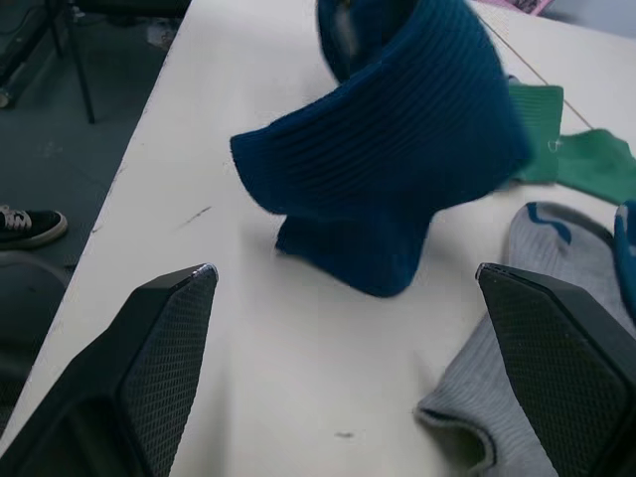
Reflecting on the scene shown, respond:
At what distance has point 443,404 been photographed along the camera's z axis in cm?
13.4

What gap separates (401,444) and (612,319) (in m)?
0.09

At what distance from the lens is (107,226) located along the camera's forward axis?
0.552 ft

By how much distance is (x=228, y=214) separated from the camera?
189 millimetres

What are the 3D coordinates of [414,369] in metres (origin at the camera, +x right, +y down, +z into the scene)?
(0.038, 0.052, 0.152)

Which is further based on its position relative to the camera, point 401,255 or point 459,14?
point 401,255

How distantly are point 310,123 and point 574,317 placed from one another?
3.46 inches

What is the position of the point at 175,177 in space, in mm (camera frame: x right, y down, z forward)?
(-73, -30, 198)

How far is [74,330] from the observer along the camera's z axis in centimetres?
13.6

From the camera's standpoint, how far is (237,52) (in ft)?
1.04

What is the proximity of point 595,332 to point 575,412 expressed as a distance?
1.4cm

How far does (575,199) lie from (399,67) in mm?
227

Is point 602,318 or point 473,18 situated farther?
point 473,18

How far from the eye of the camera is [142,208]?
0.18 m

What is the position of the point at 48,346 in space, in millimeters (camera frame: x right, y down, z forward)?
(-92, 37, 131)

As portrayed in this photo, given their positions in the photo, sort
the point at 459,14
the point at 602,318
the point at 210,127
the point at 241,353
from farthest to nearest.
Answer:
the point at 210,127 → the point at 241,353 → the point at 459,14 → the point at 602,318

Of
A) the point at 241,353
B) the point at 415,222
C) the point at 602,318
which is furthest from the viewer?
the point at 415,222

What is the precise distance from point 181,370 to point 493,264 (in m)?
0.08

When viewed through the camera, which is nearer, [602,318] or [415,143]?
[602,318]

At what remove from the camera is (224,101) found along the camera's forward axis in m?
0.26

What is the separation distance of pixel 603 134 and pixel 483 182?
248 mm

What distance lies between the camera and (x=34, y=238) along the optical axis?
1046 millimetres

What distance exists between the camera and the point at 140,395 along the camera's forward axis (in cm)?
6.1
